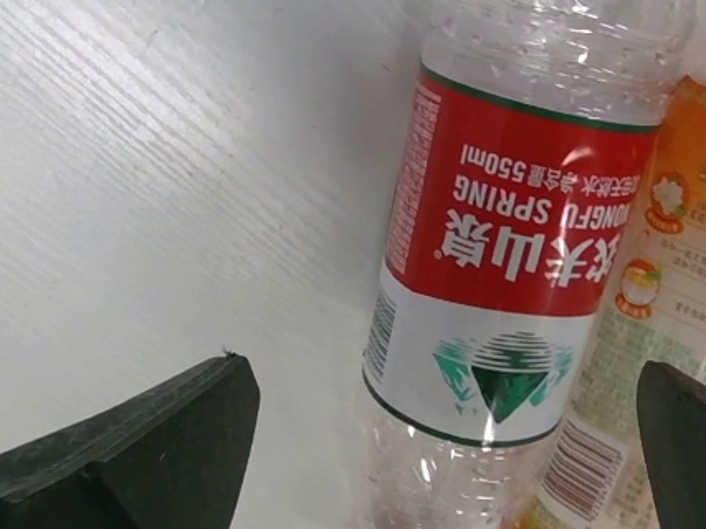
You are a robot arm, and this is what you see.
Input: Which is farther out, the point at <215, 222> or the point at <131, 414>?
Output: the point at <215, 222>
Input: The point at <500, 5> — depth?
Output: around 15.6 cm
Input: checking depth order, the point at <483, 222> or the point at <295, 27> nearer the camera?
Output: the point at <483, 222>
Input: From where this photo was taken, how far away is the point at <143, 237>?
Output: around 23.4 cm
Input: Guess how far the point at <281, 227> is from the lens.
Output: around 23.2 cm
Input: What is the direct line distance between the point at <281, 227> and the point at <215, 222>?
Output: around 2.0 cm
